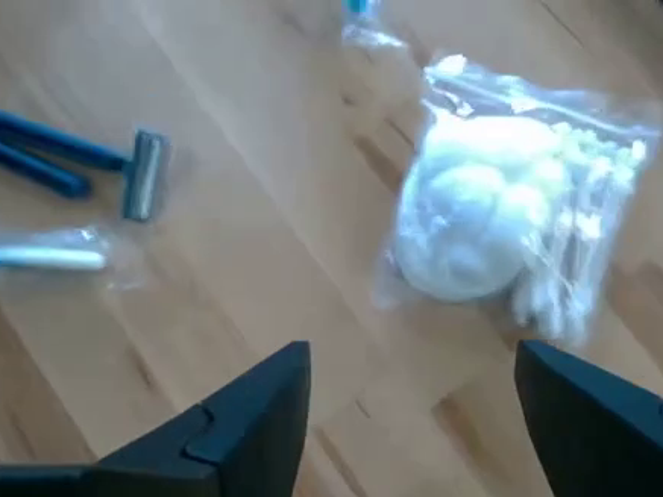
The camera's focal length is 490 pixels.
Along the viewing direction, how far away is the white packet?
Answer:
Roughly 18.2 cm
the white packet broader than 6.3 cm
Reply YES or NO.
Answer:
YES
